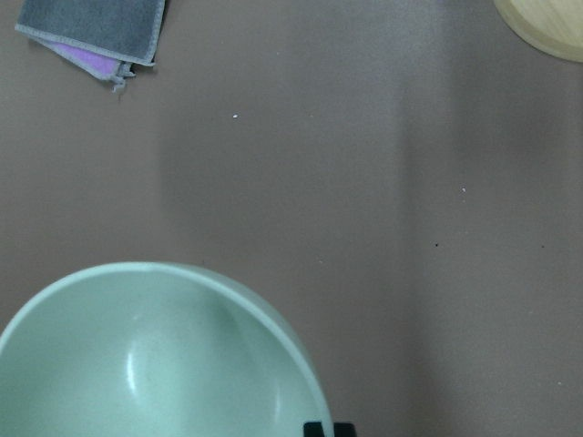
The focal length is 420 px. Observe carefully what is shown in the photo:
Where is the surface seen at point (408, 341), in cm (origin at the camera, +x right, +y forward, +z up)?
(8.6, 31.3, -9.3)

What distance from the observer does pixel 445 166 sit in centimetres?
30.4

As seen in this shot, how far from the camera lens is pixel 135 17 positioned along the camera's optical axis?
0.35 m

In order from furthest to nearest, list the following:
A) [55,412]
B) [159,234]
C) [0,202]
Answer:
[0,202] → [159,234] → [55,412]

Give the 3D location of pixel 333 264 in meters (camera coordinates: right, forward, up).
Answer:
(0.032, 0.324, -0.036)

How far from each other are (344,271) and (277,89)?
0.496 ft

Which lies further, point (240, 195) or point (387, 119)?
point (240, 195)

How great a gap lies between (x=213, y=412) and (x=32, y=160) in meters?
0.30

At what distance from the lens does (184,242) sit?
352 mm

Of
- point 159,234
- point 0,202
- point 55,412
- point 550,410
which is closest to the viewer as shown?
point 55,412

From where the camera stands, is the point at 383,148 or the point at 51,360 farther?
the point at 383,148

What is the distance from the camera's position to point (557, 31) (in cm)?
27.5

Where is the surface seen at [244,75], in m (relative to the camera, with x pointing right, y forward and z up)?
(-0.038, 0.335, 0.113)

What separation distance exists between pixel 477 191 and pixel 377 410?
17.9 centimetres

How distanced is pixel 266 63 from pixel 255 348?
0.731 ft

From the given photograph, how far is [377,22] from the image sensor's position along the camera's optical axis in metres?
0.31

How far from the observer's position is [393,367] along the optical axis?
1.035 feet

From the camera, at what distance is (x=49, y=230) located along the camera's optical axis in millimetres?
381

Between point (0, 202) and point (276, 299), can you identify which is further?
point (0, 202)

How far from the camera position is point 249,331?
0.688ft

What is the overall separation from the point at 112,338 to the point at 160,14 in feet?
0.88

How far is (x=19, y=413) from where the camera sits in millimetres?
189

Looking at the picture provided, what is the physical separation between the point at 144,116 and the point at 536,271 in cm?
32.6
